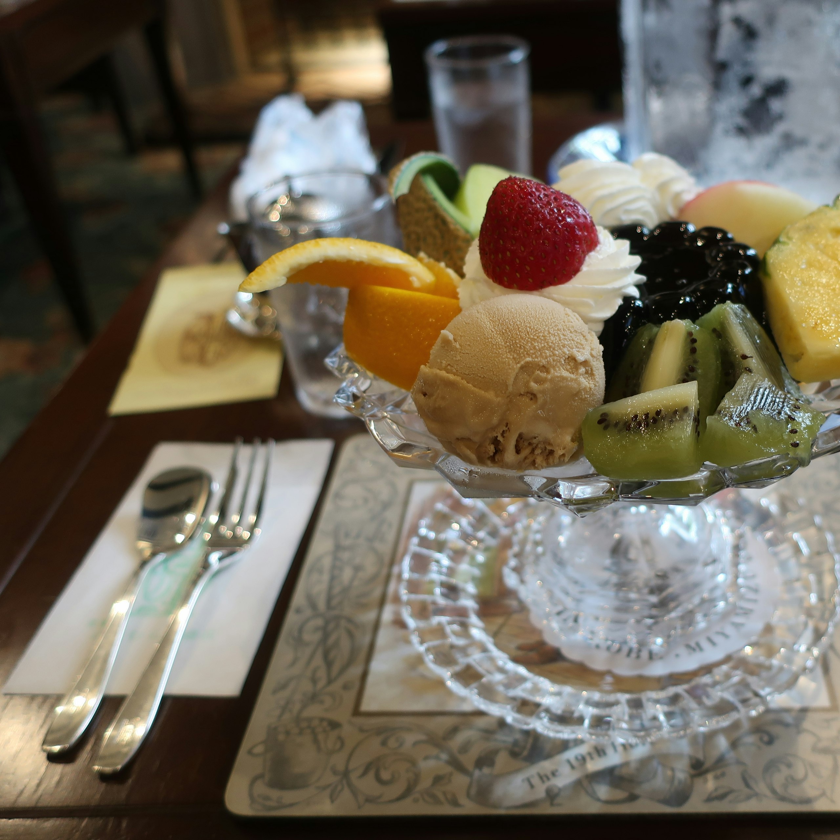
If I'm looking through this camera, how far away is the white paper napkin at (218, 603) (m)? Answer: It's about 0.366 metres away.
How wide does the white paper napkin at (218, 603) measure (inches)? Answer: Somewhere near 3.3 inches.
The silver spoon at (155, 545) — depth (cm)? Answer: Roughly 38.6 centimetres.
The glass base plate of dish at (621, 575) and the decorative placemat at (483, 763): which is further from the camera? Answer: Looks like the glass base plate of dish.
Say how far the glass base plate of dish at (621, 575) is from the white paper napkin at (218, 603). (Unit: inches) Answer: They're about 6.2 inches apart.
